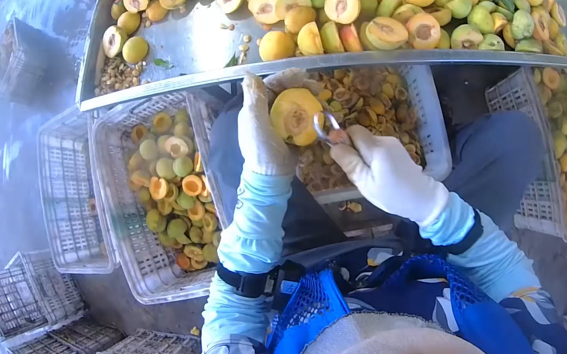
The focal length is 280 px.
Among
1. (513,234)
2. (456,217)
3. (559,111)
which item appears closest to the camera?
(456,217)

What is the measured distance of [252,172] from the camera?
0.981 ft

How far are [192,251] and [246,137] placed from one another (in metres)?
0.643

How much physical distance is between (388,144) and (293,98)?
0.375 ft

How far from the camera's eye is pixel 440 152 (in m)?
0.528

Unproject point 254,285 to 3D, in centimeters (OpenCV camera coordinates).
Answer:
(-3.8, 13.8, 33.4)

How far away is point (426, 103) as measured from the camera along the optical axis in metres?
0.547

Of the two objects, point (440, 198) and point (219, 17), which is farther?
point (219, 17)

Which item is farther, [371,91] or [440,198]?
[371,91]

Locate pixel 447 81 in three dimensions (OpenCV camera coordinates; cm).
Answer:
(52.0, -29.4, 73.3)

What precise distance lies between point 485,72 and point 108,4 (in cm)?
114.0

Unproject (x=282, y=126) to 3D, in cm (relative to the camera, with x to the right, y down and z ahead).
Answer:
(-0.2, -5.5, 29.6)

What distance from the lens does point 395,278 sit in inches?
12.80

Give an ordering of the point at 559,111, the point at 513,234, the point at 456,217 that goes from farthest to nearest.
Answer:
the point at 513,234
the point at 559,111
the point at 456,217

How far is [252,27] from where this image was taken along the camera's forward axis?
44.2cm

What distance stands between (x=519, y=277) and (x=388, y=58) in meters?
0.364

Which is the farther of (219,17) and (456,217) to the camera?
(219,17)

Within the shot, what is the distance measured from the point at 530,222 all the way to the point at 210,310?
0.882 meters

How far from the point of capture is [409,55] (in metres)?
0.364

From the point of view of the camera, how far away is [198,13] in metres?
0.468

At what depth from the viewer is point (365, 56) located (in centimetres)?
37.6

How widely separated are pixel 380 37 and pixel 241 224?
31.3 centimetres

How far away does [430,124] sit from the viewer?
0.551m
